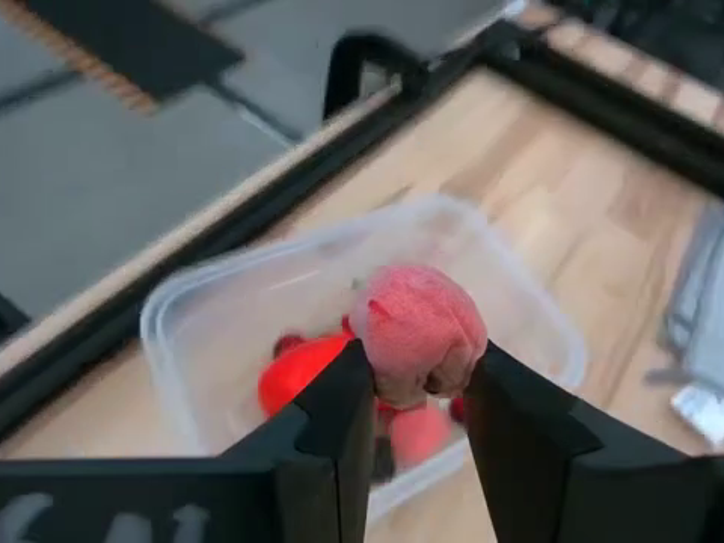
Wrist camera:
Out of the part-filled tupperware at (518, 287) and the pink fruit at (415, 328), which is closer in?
The pink fruit
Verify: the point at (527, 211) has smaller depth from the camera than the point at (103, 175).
Yes
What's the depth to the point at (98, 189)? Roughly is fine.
55 inches
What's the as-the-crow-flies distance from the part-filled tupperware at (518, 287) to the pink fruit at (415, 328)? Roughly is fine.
7 inches
